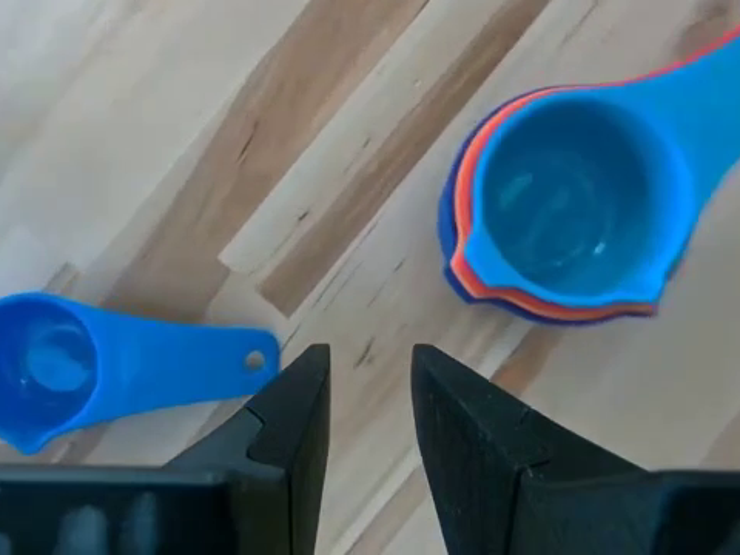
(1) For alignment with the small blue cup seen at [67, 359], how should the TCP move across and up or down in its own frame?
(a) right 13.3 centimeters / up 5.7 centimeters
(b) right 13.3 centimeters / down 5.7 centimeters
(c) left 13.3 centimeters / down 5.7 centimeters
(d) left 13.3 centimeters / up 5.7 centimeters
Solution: (c) left 13.3 centimeters / down 5.7 centimeters
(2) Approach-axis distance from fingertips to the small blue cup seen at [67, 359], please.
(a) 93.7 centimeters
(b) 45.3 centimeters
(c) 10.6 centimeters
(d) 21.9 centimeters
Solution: (c) 10.6 centimeters
